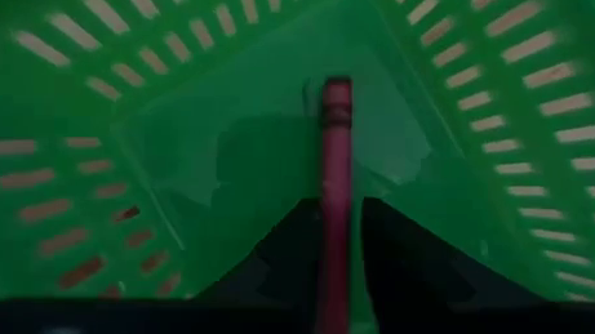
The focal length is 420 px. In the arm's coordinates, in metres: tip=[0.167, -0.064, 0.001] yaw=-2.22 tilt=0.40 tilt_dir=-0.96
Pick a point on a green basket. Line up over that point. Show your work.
Green basket: at (200, 62)
Spot straight below the gripper: (343, 218)
Error right in the image ≈ -0.038 m
Error up in the image ≈ 0.044 m
Image right, in the arm's axes = (cos(yaw), sin(yaw)) = (cos(-2.22), sin(-2.22)) = (-0.605, -0.797)
Image up, in the arm's axes = (-sin(yaw), cos(yaw)) = (0.797, -0.605)
Move = error right × image right + error up × image up = -0.038 × (-0.605, -0.797) + 0.044 × (0.797, -0.605) = (0.058, 0.004) m
New position = tip + move = (0.167, -0.064) + (0.058, 0.004) = (0.225, -0.060) m
Distance to move = √(0.058² + 0.004²) = 0.058 m
Already lined up (within 0.02 m)? 0.058 ≥ 0.02, so no
